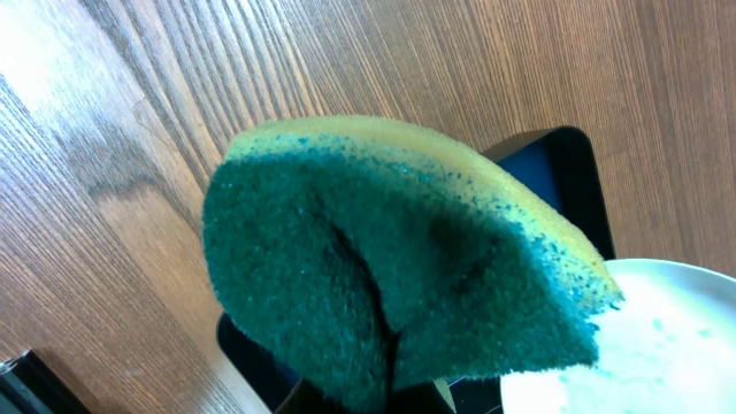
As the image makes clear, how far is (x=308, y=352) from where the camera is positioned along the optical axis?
66 millimetres

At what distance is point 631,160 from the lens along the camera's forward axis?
30.9 centimetres

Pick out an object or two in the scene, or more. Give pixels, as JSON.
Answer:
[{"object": "plate", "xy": [645, 344]}]

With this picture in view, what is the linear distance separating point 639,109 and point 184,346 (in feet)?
1.28

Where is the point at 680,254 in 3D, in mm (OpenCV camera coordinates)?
(298, 44, 353)

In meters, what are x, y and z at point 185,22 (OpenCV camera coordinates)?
(-0.103, -0.105, 0.208)

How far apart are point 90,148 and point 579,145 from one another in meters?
0.31

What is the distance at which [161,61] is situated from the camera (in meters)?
0.21

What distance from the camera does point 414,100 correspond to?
0.25 m

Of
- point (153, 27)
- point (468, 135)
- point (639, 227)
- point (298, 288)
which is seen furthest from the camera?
point (639, 227)

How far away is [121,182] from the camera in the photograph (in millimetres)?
222

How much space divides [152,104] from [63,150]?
56 mm

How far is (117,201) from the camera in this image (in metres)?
0.22

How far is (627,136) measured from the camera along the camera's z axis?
0.30 meters

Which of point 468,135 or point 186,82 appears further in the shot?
point 468,135

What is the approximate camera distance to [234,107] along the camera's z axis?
0.23 m

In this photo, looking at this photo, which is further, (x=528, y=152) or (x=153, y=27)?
(x=528, y=152)

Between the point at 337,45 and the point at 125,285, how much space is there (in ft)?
0.67
